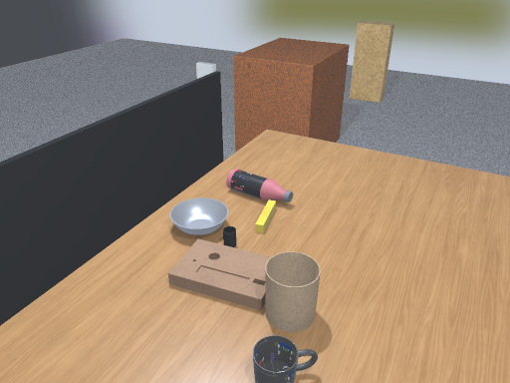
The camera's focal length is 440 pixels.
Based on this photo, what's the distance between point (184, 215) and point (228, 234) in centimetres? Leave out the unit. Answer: 16.9
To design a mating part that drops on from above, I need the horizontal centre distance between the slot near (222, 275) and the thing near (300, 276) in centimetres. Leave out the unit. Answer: 15.4
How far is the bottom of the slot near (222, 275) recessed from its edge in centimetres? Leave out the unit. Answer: 0.4
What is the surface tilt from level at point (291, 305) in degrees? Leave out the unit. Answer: 89
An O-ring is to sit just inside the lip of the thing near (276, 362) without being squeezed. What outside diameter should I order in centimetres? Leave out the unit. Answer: 6.9
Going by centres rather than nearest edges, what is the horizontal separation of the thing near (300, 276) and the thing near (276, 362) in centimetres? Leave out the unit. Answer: 14.8
